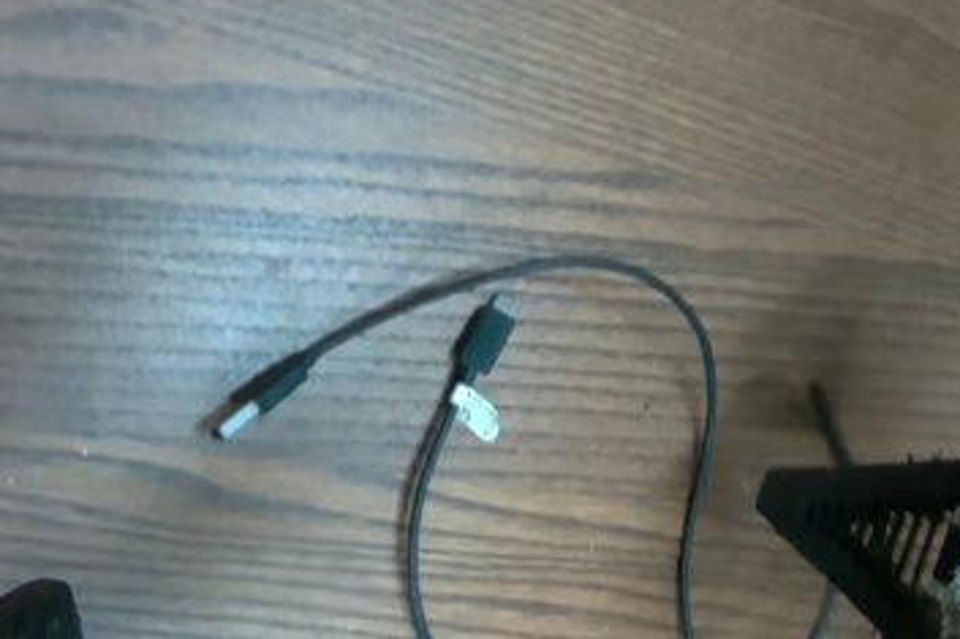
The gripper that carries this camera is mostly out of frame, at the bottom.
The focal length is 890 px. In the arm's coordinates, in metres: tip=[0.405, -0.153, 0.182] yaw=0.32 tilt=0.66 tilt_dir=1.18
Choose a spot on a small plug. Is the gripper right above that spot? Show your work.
Small plug: at (284, 376)
Where the gripper would land: (234, 446)
Gap right in the picture ≈ 0.013 m
Gap up in the picture ≈ 0.021 m
Picture right, in the arm's axes = (cos(yaw), sin(yaw)) = (cos(0.32), sin(0.32)) = (0.949, 0.315)
Picture up, in the arm's axes = (-sin(yaw), cos(yaw)) = (-0.315, 0.949)
Move = gap right · picture right + gap up · picture up = 0.013 · (0.949, 0.315) + 0.021 · (-0.315, 0.949) = (0.006, 0.024) m
Target = tip + move = (0.405, -0.153) + (0.006, 0.024) = (0.411, -0.129) m
Length of the move = √(0.006² + 0.024²) = 0.025 m
Lined up (within 0.02 m)? 0.025 ≥ 0.02, so no
